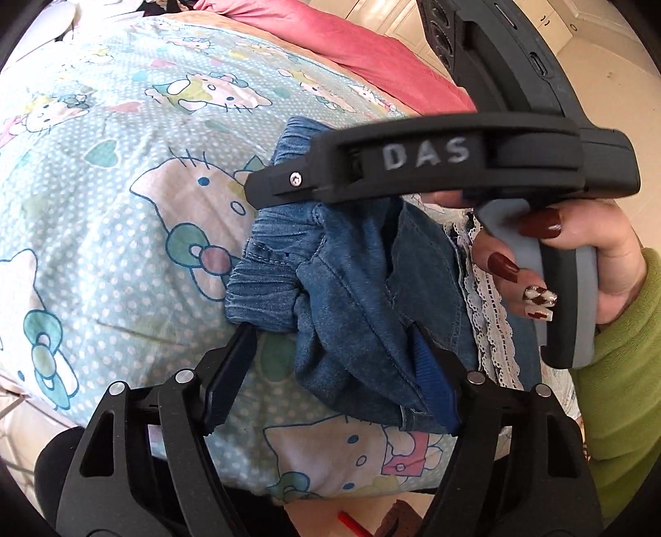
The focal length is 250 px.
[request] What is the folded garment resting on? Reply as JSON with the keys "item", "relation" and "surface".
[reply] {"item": "folded garment", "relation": "on", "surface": "light blue cartoon-cat fabric"}
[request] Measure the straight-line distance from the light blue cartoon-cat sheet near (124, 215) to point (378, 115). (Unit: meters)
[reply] 0.415 m
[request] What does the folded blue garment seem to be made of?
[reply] It seems to be made of denim.
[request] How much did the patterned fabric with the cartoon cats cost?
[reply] Can't tell from the photo.
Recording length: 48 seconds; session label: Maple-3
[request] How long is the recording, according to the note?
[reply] The note says the recording is 48 seconds long.
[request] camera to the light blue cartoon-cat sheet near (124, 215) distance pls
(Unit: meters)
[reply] 0.092 m
